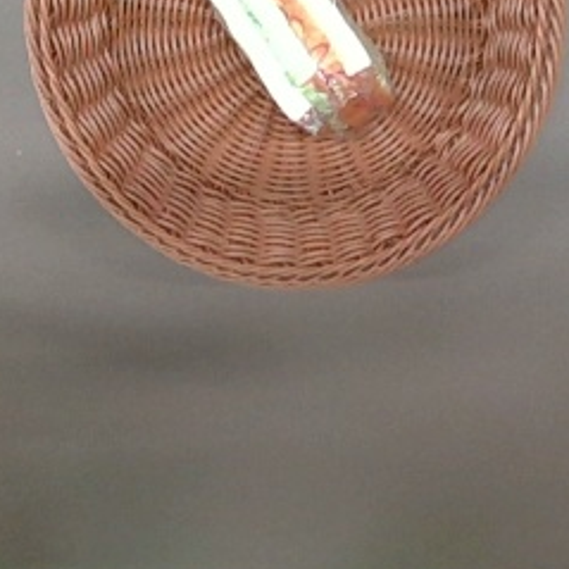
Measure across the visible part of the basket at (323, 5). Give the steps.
Real size ≈ 29.1 cm
Endpoints: (27, 5), (563, 5)
Size in the image = 563 - 27 = 536 px
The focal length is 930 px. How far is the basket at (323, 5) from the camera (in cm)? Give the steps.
Depth = focal length · real size / size in the image = 930 · 29.1 / 536 = 50.5 cm
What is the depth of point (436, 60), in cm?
54.9
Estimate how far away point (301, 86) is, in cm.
44.4
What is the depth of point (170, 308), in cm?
62.2
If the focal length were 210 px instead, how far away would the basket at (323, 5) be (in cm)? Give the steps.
Depth = focal length · real size / size in the image = 210 · 29.1 / 536 = 11.4 cm
